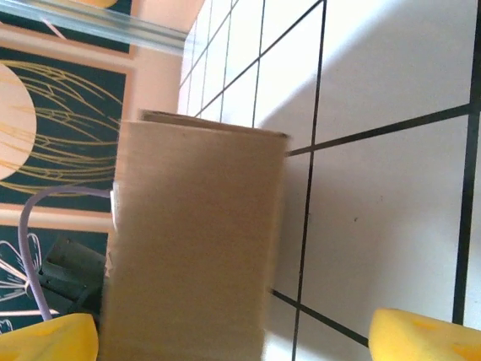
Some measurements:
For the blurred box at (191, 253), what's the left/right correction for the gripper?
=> 1.2 centimetres left
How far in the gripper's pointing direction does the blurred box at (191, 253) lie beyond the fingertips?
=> 1.6 centimetres
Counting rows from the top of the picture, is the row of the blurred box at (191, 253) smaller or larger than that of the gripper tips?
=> smaller
